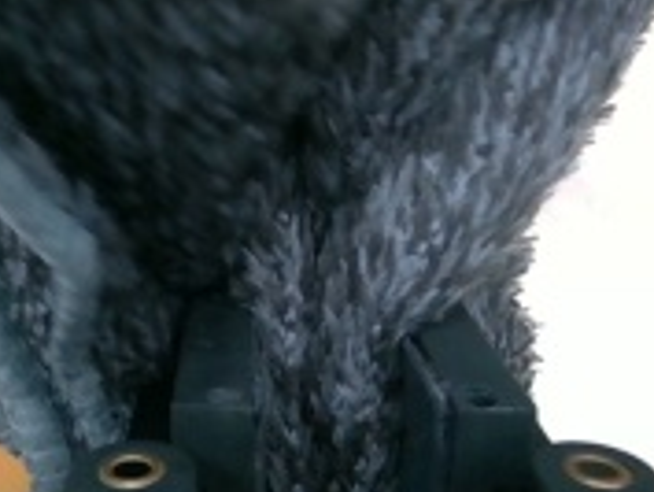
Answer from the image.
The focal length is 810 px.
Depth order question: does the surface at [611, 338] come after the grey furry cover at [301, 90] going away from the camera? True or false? True
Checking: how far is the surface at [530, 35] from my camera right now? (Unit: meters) 0.082
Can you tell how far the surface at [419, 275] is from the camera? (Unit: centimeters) 8.6
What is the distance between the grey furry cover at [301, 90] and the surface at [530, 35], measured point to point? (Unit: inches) 0.9
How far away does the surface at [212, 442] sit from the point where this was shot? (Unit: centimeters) 7.2
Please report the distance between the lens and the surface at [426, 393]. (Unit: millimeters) 79
